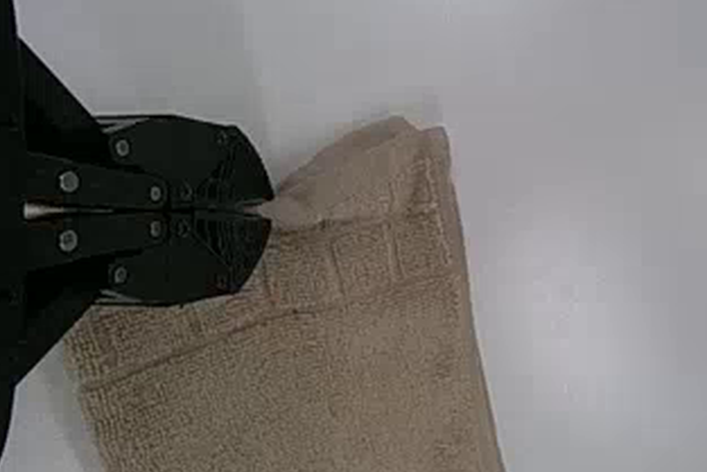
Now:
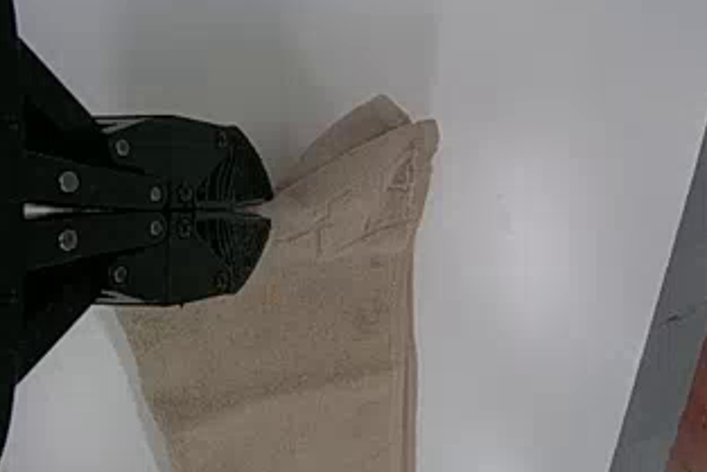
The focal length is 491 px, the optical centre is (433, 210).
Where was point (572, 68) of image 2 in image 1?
[595, 102]
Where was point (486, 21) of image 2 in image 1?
[490, 69]
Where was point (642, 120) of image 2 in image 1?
[685, 143]
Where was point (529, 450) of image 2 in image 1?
out of view
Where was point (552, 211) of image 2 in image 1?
[618, 269]
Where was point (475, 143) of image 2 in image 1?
[512, 208]
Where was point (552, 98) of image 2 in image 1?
[582, 139]
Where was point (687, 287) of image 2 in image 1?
out of view
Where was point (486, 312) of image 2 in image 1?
[577, 413]
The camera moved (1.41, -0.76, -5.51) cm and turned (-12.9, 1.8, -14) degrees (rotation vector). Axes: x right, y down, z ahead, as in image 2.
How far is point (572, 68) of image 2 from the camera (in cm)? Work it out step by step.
Match in image 1: (595, 102)
Lens distortion: small
With the camera's turn undone = (595, 102) rotated by (12.9, -1.8, 14) degrees = (625, 26)
Parallax in x = 625 − 572 = 53 px
Pixels from centre = 625 − 433 = 192 px
Depth = (focal length × move right − pixels from centre × move ahead) / parallax = (491 × 1.41 − 192 × (-5.51)) / 53 = (692.31 − (-1057.92)) / 53 = 1750.23 / 53 = 33.0 cm
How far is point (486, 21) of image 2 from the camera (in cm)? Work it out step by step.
Match in image 1: (490, 69)
Lens distortion: small
With the camera's turn undone = (490, 69) rotated by (12.9, -1.8, 14) degrees = (529, -41)
Parallax in y = -41 − 21 = -62 px
Pixels from centre = -41 − 210 = -251 px
Depth = (focal length × move down − pixels from centre × move ahead) / parallax = (491 × (-0.76) − (-251) × (-5.51)) / (-62) = (-373.16 − 1383.01) / (-62) = -1756.17 / (-62) = 28.3 cm
